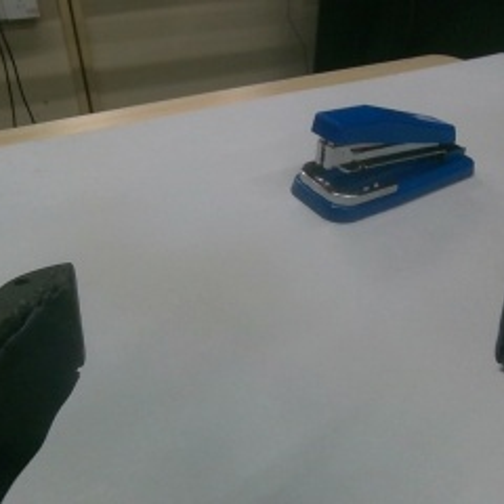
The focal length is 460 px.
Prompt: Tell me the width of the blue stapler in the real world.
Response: 64 mm

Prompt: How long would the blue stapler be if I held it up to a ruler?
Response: 117 mm

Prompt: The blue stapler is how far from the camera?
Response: 298 mm

